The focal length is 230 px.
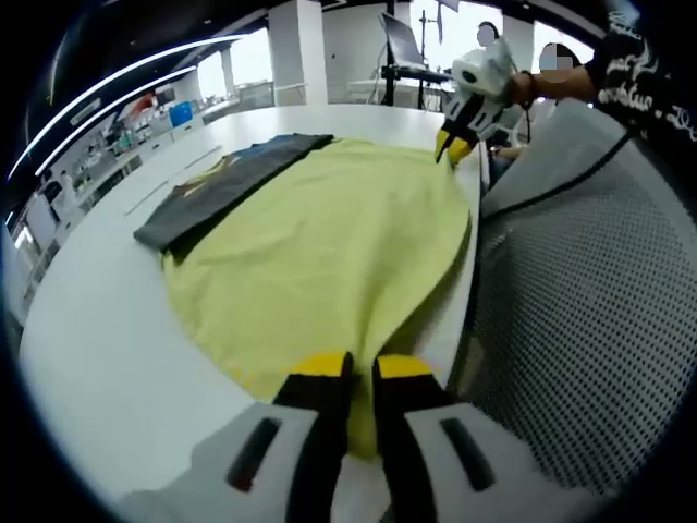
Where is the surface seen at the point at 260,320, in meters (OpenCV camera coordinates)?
(-0.066, 0.044, 0.143)

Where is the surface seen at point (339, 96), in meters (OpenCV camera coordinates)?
(-0.426, -3.612, 4.257)

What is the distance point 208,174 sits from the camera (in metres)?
0.318

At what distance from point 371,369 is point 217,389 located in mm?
100

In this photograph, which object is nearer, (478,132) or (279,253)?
(279,253)

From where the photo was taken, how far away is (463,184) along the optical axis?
0.850 feet

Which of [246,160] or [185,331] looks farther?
[246,160]

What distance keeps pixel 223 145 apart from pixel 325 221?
0.476 m

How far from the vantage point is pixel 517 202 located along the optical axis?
0.173 m

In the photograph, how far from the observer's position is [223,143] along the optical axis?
48.1 cm

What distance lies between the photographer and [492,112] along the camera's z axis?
0.758 feet

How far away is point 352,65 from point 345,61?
0.614ft

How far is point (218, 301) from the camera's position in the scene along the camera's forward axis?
15.3cm

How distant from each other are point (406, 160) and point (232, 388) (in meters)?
0.328

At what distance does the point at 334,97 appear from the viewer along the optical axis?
4.310 m

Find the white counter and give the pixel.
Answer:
(99, 361)

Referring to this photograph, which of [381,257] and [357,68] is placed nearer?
[381,257]

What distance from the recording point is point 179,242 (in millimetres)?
200
